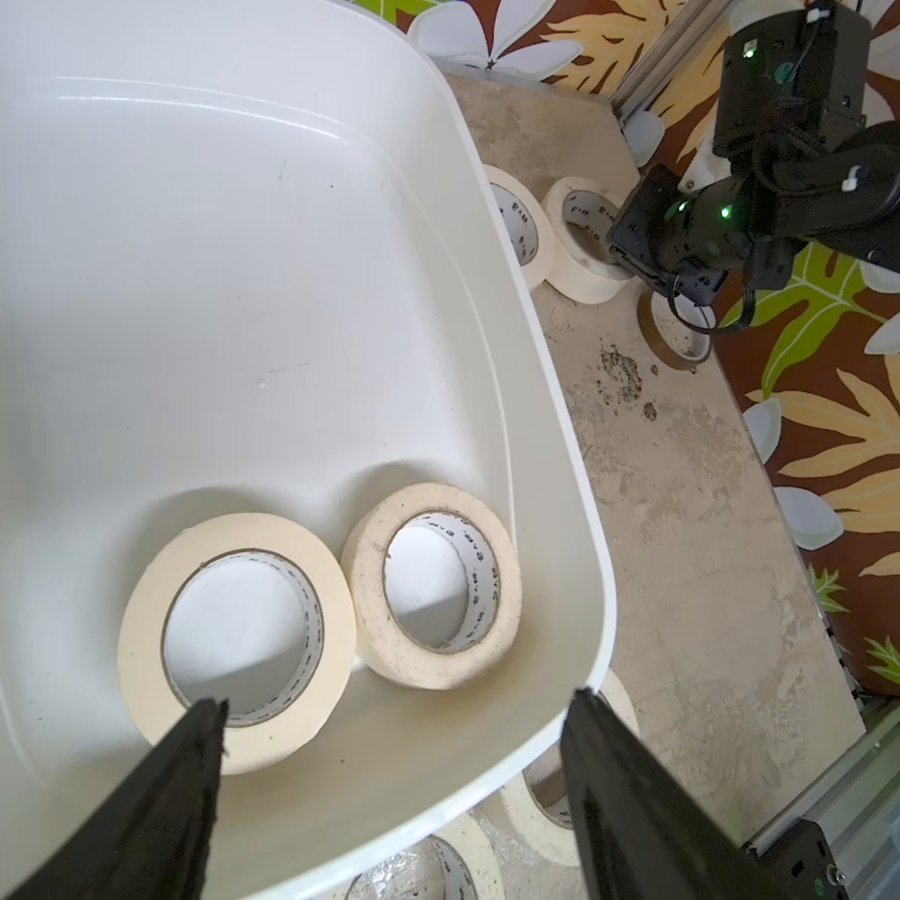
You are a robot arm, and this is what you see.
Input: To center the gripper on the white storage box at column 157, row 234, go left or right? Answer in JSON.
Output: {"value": "left"}
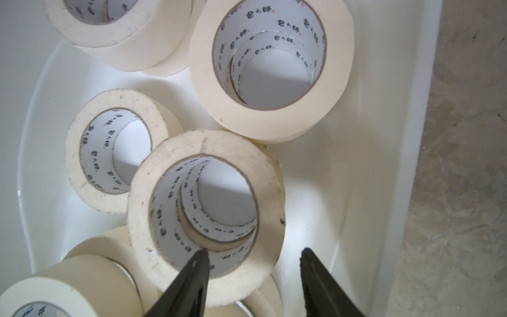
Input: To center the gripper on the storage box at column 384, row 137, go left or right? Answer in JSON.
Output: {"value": "right"}
